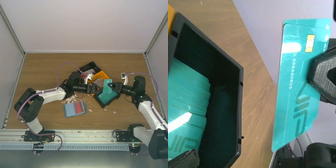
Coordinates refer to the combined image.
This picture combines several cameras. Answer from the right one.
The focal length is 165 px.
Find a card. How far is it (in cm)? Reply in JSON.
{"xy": [299, 82], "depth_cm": 11.2}
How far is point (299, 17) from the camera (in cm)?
49.9
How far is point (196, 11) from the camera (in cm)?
32.9
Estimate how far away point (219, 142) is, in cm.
22.4
